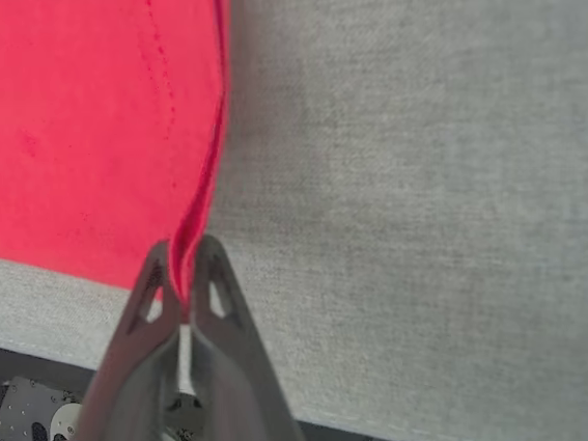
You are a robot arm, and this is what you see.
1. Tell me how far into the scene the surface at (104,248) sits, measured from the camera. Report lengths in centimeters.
11.8
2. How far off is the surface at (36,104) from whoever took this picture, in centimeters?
10.9
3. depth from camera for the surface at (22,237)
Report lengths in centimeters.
12.4
